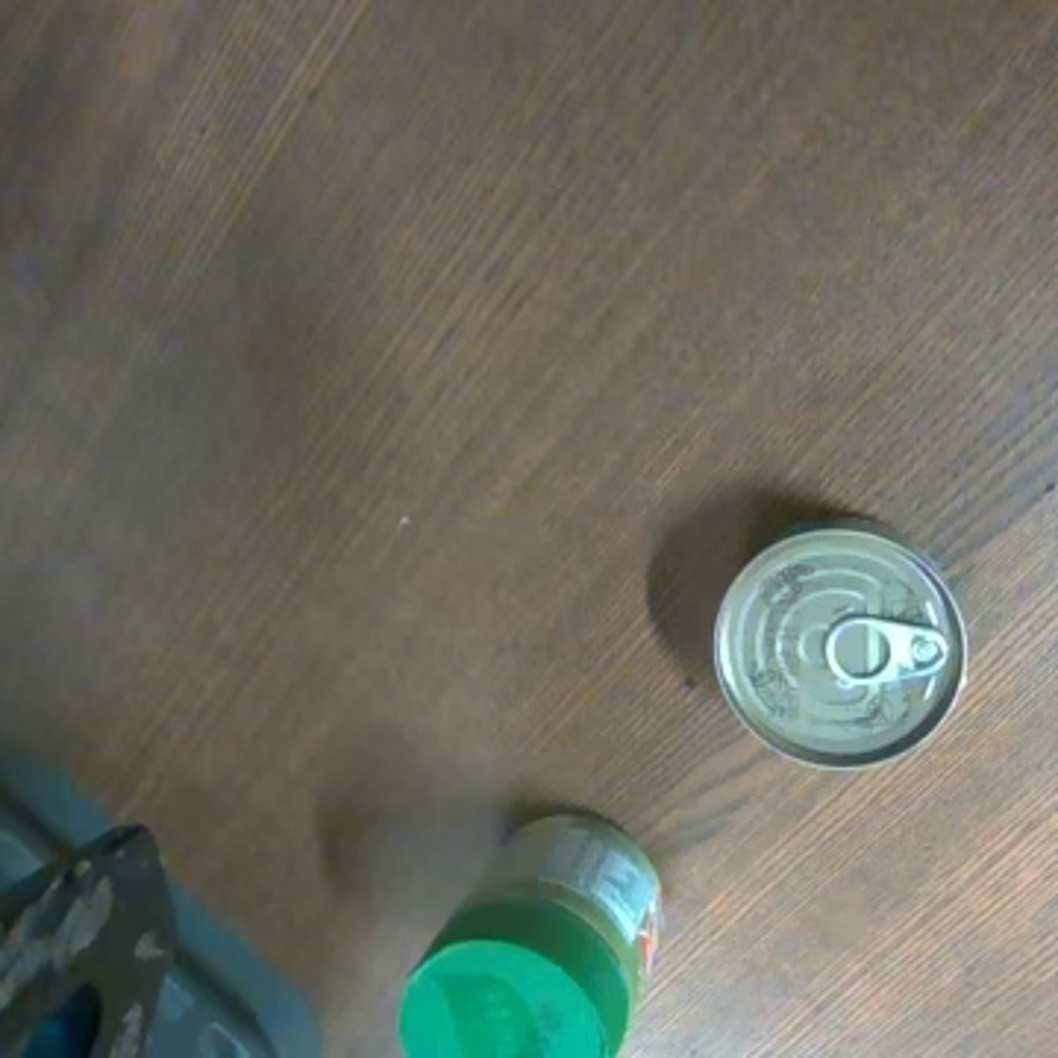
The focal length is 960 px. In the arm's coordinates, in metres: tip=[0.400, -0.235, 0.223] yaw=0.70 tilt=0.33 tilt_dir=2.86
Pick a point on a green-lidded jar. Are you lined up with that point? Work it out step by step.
Green-lidded jar: pixel (524, 983)
Spot straight below the gripper: (799, 542)
Offset right in the image ≈ -0.072 m
Offset up in the image ≈ -0.123 m
Image right, in the arm's axes = (cos(yaw), sin(yaw)) = (cos(0.70), sin(0.70)) = (0.765, 0.644)
Image up, in the arm's axes = (-sin(yaw), cos(yaw)) = (-0.644, 0.765)
Move = offset right · image right + offset up · image up = -0.072 · (0.765, 0.644) + (-0.123) · (-0.644, 0.765) = (0.024, -0.140) m
Target = tip + move = (0.400, -0.235) + (0.024, -0.140) = (0.424, -0.375) m
Length of the move = √(0.024² + (-0.140)²) = 0.142 m
Lined up (within 0.02 m)? 0.142 ≥ 0.02, so no
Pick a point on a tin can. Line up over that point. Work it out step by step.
Tin can: pixel (839, 648)
Spot straight below the gripper: (799, 542)
Offset right in the image ≈ 0.013 m
Offset up in the image ≈ -0.032 m
Image right, in the arm's axes = (cos(yaw), sin(yaw)) = (cos(0.70), sin(0.70)) = (0.765, 0.644)
Image up, in the arm's axes = (-sin(yaw), cos(yaw)) = (-0.644, 0.765)
Move = offset right · image right + offset up · image up = 0.013 · (0.765, 0.644) + (-0.032) · (-0.644, 0.765) = (0.031, -0.016) m
Target = tip + move = (0.400, -0.235) + (0.031, -0.016) = (0.431, -0.251) m
Length of the move = √(0.031² + (-0.016)²) = 0.035 m
Lined up to begin with (within 0.02 m)? 0.035 ≥ 0.02, so no
